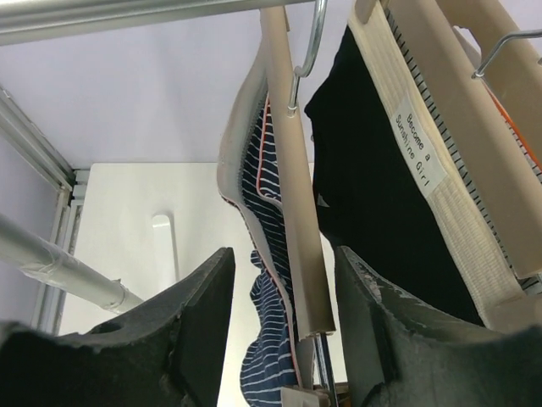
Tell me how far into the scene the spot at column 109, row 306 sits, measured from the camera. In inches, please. roughly 12.7 inches
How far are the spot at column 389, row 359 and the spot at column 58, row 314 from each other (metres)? roughly 0.639 metres
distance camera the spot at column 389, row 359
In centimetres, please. roughly 6.2 centimetres
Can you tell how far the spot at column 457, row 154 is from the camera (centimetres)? roughly 19.0 centimetres
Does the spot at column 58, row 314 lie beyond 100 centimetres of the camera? nope
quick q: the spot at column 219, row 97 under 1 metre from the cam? yep
